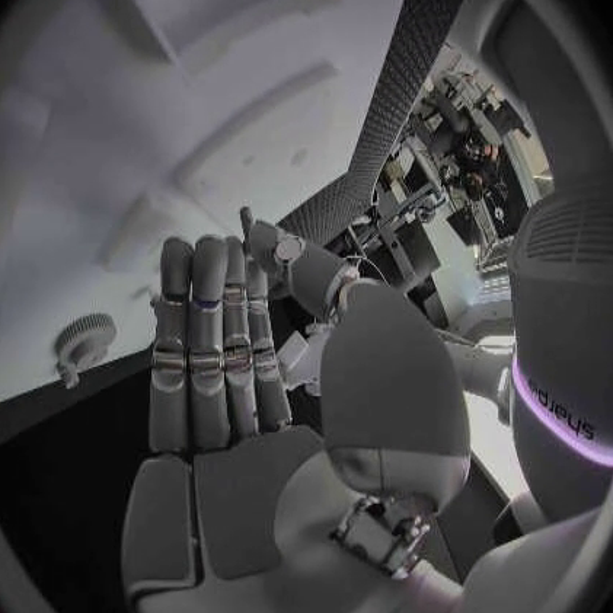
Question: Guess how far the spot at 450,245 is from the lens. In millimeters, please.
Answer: 2639 mm.

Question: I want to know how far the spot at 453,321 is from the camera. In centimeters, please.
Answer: 325.5 cm.

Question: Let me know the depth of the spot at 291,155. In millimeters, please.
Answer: 143 mm.

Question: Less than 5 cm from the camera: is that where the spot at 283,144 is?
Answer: Nope.

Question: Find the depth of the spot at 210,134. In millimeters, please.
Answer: 82 mm.

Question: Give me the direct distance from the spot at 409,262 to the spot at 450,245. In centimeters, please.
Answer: 234.6 cm.

